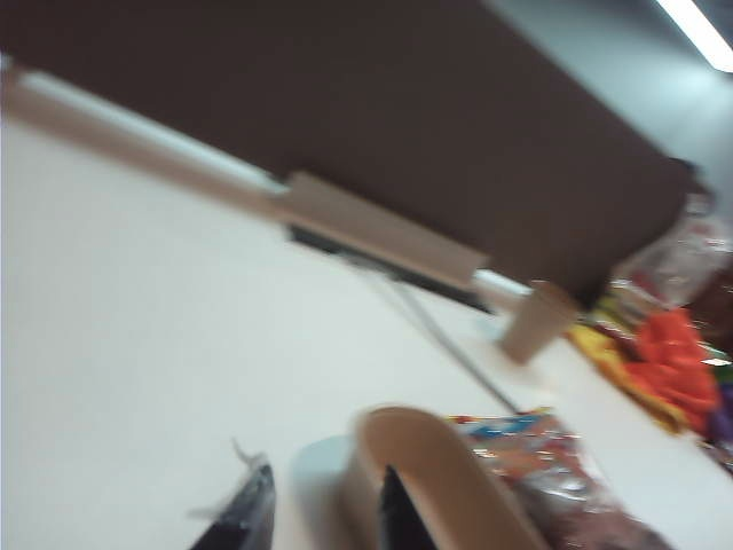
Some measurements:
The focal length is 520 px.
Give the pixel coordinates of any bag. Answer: (550,458)
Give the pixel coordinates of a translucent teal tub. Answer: This photo doesn't show any translucent teal tub.
